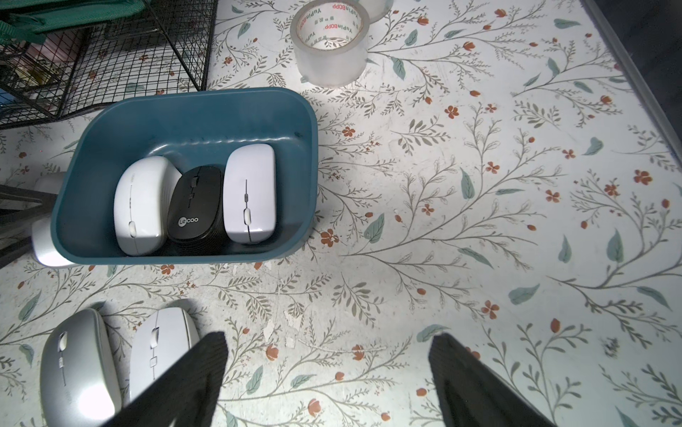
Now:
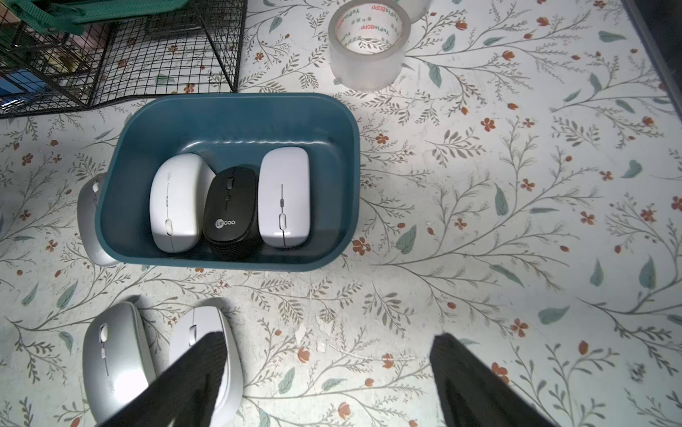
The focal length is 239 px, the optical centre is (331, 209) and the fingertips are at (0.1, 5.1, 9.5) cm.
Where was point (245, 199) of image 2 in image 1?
[210, 196]
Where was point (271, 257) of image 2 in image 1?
[238, 253]
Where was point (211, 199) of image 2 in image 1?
[176, 199]
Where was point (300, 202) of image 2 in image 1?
[265, 196]
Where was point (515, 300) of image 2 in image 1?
[485, 282]
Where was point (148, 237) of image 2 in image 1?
[112, 240]
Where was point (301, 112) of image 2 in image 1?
[265, 108]
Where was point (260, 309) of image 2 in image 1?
[228, 308]
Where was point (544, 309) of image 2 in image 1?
[514, 289]
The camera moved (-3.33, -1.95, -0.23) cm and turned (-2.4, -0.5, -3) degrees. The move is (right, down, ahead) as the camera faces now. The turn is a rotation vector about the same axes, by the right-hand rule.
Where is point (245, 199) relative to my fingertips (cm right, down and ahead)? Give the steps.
Same point in image 1: (210, 196)
Lens distortion: small
Corrected for the turn = (210, 196) rotated by (2.4, 0.5, 3) degrees = (213, 180)
Disparity in x = 213 - 245 = -32 px
Pixels from centre = 213 - 331 = -118 px
Depth = (focal length * move right - pixels from centre * move ahead) / disparity = (239 * (-3.33) - (-118) * (-0.23)) / (-32) = (-795.87 - 27.14) / (-32) = -823.01 / (-32) = 25.7 cm
Right of the camera = (x - centre x) * depth / focal length = (245 - 331) * 25.7 / 239 = -9.2 cm
Down from the camera = (y - centre y) * depth / focal length = (199 - 209) * 25.7 / 239 = -1.1 cm
Offset = (right, down, depth) - fingertips = (-9.2, -1.1, 25.7) - (0.1, 5.1, 9.5) = (-9.3, -6.2, 16.2) cm
Between the fingers? no
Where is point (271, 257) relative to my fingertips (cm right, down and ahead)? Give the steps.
Same point in image 1: (238, 253)
Lens distortion: small
Corrected for the turn = (238, 253) rotated by (2.4, 0.5, 3) degrees = (239, 238)
Disparity in x = 239 - 271 = -32 px
Pixels from centre = 239 - 331 = -92 px
Depth = (focal length * move right - pixels from centre * move ahead) / disparity = (239 * (-3.33) - (-92) * (-0.23)) / (-32) = (-795.87 - 21.16) / (-32) = -817.03 / (-32) = 25.5 cm
Right of the camera: about -6.4 cm
Down from the camera: about 4.7 cm
Offset = (right, down, depth) - fingertips = (-6.4, 4.7, 25.5) - (0.1, 5.1, 9.5) = (-6.5, -0.4, 16.0) cm
Between the fingers? no
